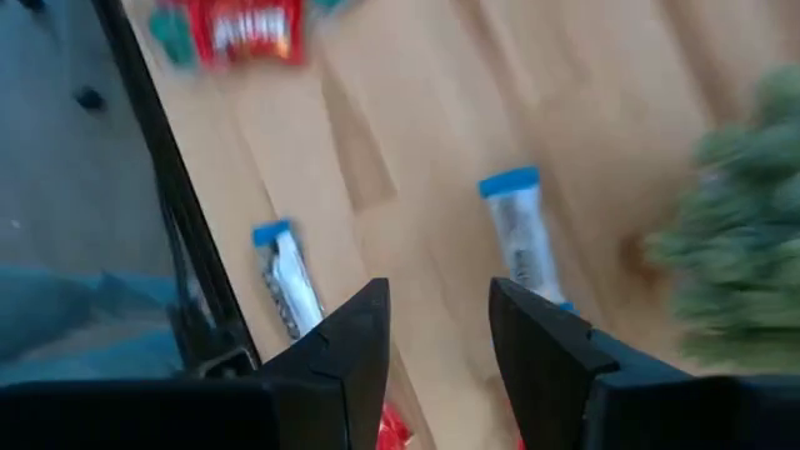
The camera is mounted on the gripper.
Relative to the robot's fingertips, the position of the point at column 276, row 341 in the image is lower.
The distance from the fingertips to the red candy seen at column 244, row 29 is 23.4 cm.
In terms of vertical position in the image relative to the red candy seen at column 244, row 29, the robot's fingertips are further down.
